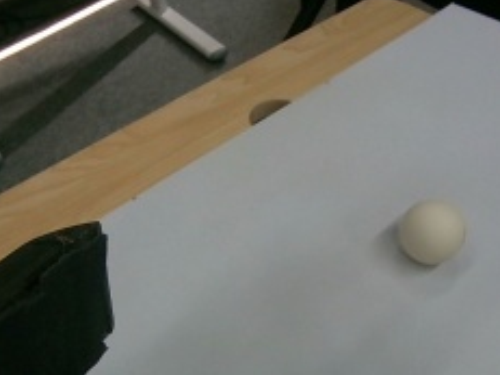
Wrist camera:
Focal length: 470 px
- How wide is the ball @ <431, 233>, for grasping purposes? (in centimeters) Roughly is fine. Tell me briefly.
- The ball @ <431, 233> is approximately 4 cm in width.
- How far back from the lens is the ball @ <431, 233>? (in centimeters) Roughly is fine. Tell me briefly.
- The ball @ <431, 233> has a depth from the camera of 28 cm.
